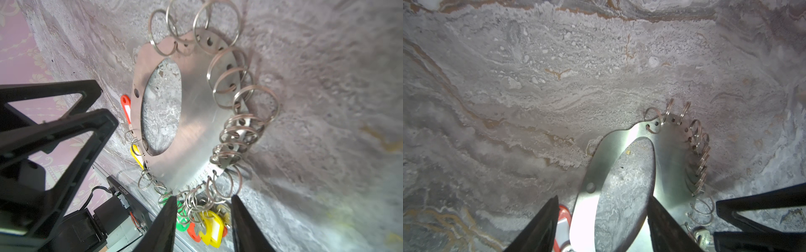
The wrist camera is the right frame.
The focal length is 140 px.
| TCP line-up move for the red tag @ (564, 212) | left 33 mm; down 33 mm |
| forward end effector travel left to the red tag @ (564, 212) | 17 mm |
